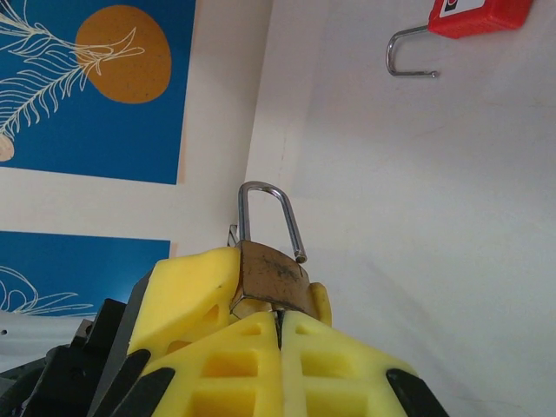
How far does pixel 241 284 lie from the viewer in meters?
0.10

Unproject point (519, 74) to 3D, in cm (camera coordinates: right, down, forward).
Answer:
(11.4, -6.3, 15.8)

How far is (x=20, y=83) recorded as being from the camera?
1.850 ft

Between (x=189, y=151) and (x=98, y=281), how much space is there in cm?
33.1

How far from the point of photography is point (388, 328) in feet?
0.76

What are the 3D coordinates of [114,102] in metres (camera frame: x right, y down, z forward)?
(-0.291, -0.190, 0.610)

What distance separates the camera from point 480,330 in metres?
0.17

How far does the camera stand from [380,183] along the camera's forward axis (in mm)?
254

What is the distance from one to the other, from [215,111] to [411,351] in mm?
568

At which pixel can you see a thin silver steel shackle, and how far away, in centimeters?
(413, 56), 23.1 centimeters

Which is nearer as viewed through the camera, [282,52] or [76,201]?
[282,52]

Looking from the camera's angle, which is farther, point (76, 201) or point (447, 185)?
point (76, 201)

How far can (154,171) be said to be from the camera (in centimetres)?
66.4

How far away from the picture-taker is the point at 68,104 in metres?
0.59

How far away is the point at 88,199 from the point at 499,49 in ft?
2.21

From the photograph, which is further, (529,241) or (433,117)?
(433,117)

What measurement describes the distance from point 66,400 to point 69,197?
1.997 ft

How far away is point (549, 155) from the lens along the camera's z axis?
0.14 m
